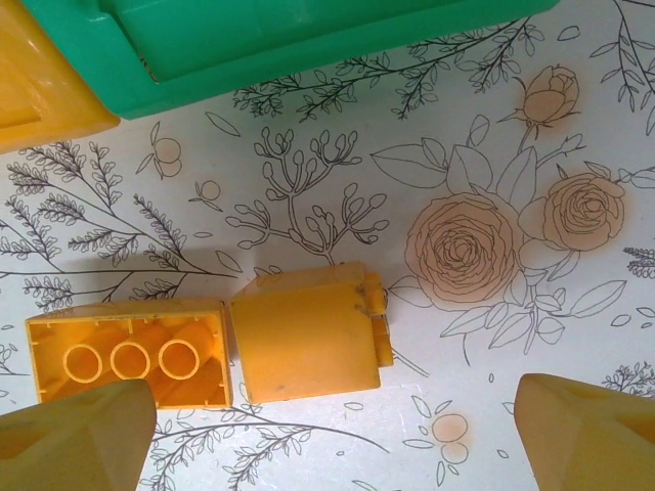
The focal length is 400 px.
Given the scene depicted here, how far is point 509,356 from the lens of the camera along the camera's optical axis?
140 millimetres

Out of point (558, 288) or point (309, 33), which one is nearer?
point (309, 33)

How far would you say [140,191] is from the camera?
0.14 meters

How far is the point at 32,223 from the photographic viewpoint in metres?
0.14

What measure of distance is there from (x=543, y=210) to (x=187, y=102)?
0.12m

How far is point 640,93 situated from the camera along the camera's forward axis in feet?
0.42

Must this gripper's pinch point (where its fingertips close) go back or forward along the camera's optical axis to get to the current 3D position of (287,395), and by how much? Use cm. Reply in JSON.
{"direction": "forward", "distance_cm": 2.1}

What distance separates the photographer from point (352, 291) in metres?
0.11

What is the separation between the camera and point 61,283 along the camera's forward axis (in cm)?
14.7

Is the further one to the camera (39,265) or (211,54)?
(39,265)

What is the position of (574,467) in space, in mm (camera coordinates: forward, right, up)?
(73, 45, -41)

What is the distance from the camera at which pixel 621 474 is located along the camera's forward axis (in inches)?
2.45

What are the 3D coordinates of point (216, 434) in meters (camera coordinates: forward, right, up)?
(0.151, -0.043, -0.072)

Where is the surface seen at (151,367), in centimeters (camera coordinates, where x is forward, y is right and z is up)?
(12.8, -5.7, -3.9)

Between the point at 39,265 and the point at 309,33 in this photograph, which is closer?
the point at 309,33

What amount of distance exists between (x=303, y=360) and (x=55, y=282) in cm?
10.3

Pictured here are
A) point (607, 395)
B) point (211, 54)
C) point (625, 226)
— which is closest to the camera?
point (607, 395)

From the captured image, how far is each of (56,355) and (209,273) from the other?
0.05 m

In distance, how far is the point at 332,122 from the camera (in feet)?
0.44

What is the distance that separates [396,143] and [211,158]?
64 mm

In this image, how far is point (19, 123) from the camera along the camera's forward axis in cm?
10.5

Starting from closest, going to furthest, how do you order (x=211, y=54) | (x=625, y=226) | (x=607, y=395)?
1. (x=607, y=395)
2. (x=211, y=54)
3. (x=625, y=226)

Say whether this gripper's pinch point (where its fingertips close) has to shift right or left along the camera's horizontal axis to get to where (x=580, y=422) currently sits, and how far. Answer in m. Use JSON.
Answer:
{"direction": "right", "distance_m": 0.044}

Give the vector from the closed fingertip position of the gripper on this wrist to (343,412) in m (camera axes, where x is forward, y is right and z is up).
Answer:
(0.053, 0.004, -0.026)

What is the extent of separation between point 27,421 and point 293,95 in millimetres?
112

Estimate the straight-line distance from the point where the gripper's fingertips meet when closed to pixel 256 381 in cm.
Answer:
3.0

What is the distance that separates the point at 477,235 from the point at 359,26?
7.7 cm
